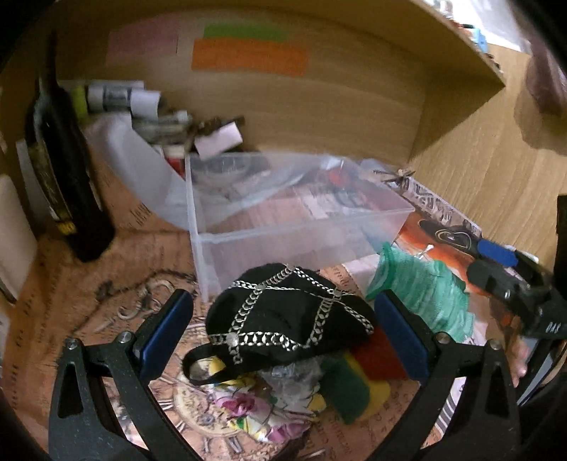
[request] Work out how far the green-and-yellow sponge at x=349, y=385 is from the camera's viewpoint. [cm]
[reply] 10.5 centimetres
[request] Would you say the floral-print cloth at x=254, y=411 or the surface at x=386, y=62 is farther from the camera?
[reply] the surface at x=386, y=62
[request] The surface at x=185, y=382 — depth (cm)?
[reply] 11.8 centimetres
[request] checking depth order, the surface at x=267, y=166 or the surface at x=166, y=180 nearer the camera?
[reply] the surface at x=166, y=180
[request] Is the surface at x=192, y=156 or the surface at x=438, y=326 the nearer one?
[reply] the surface at x=438, y=326
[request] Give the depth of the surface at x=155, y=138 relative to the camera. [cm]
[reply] 23.6 centimetres
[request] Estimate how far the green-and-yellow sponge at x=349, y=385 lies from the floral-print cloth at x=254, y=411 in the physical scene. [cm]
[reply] 6.1 centimetres
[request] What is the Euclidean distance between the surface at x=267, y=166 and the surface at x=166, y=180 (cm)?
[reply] 15.2 centimetres
